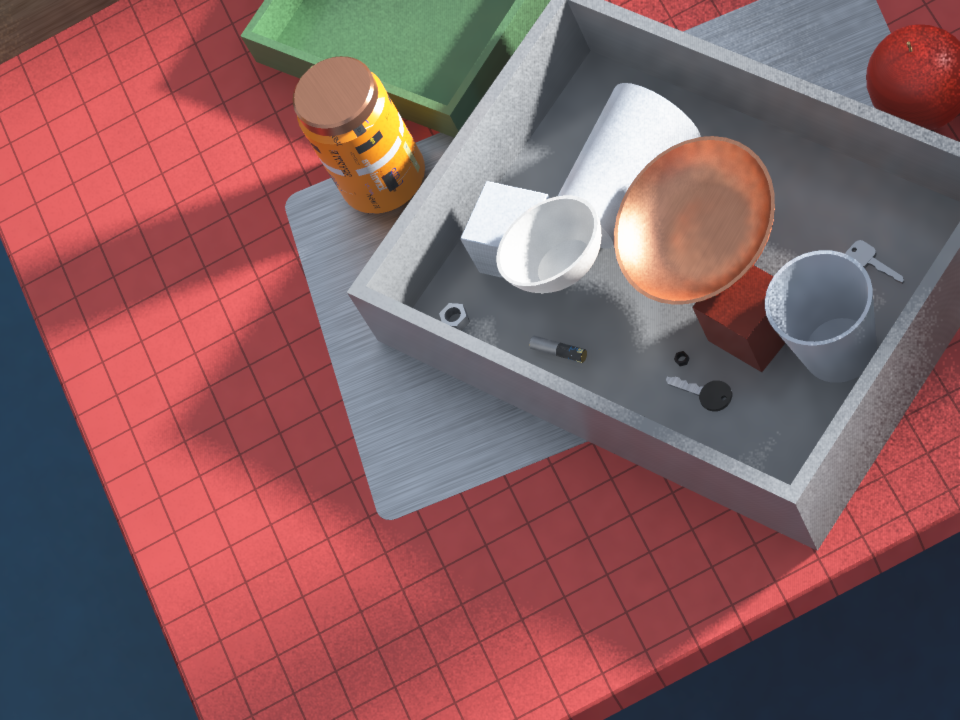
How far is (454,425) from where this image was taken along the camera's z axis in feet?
8.41

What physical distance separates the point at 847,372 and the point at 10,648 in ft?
3.89

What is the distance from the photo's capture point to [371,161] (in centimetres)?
261.1

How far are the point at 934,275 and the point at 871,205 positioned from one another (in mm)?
143

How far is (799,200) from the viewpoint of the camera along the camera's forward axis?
101.08 inches

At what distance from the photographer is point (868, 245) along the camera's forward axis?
2527mm

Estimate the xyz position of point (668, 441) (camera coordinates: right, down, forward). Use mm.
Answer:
(133, 57, 2416)

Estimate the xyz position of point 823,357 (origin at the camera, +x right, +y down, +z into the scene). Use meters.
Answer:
(0.244, -0.002, 2.435)

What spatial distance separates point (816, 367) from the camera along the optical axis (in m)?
2.46

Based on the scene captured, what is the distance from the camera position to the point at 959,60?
252.0 cm

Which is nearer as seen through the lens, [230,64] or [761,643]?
[230,64]

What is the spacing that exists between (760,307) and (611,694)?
0.981 ft

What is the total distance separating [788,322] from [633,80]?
0.949 feet

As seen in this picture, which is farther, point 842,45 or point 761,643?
point 761,643

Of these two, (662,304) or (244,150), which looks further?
(244,150)

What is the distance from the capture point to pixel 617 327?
256.0 cm

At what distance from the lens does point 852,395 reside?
7.845 ft
